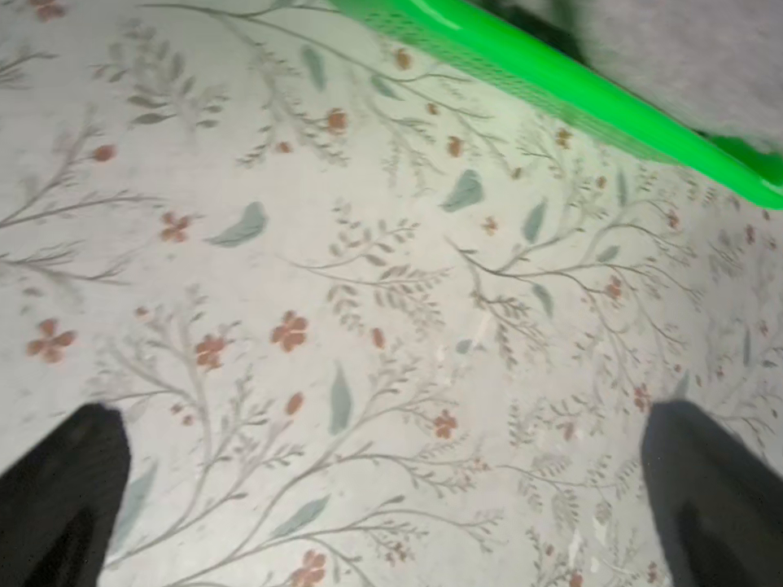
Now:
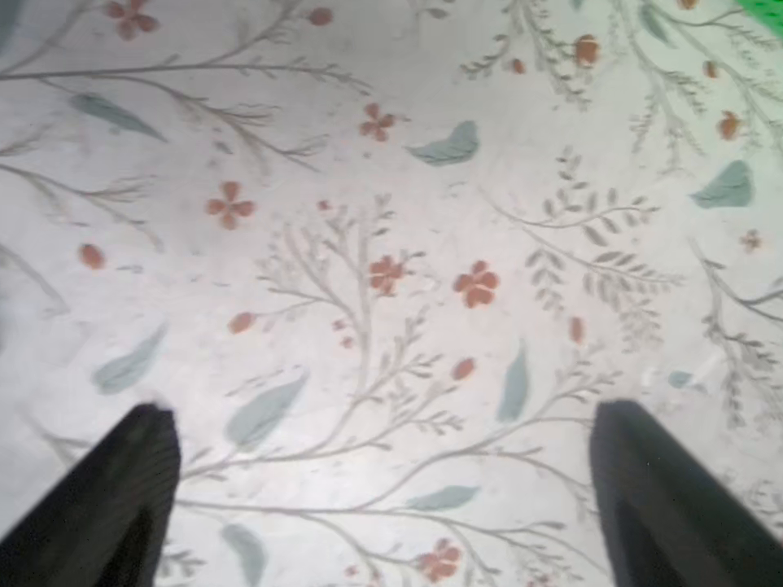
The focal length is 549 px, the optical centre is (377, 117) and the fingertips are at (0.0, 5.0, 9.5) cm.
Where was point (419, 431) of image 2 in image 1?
[268, 470]
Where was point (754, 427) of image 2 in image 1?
[525, 361]
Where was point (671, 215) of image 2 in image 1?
[428, 225]
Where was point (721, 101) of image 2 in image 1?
[445, 130]
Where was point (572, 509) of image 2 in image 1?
[407, 480]
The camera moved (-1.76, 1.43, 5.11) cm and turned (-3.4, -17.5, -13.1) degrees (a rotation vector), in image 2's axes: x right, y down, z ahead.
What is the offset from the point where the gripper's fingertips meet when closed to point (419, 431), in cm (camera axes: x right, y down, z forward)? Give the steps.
Same point in image 1: (268, 470)
Lens distortion: small, but non-square pixels can throw off triangulation
Depth by eye ~ 19.7 cm
Right of the camera ~ 1.5 cm
Down from the camera ~ 10.6 cm
Offset = (right, down, depth) - fingertips = (1.5, 10.6, 19.7) - (0.0, 5.0, 9.5) = (1.5, 5.6, 10.2) cm
Between the fingers? no
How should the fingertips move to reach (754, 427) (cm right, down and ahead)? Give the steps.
Same point in image 1: (525, 361)
Lens distortion: small
Corrected for the turn = (525, 361) rotated by (3.4, 17.5, 13.1) degrees = (653, 400)
Parallax in x = 653 - 754 = -101 px
Pixels from centre = 653 - 377 = 276 px
Depth = (focal length * move right - pixels from centre * move ahead) / parallax = (549 * (-1.76) - 276 * 5.11) / (-101) = (-966.24 - 1410.36) / (-101) = -2376.6 / (-101) = 23.5 cm
Right of the camera ~ 16.2 cm
Down from the camera ~ 12.4 cm
Offset = (right, down, depth) - fingertips = (16.2, 12.4, 23.5) - (0.0, 5.0, 9.5) = (16.2, 7.4, 14.0) cm
Between the fingers? no
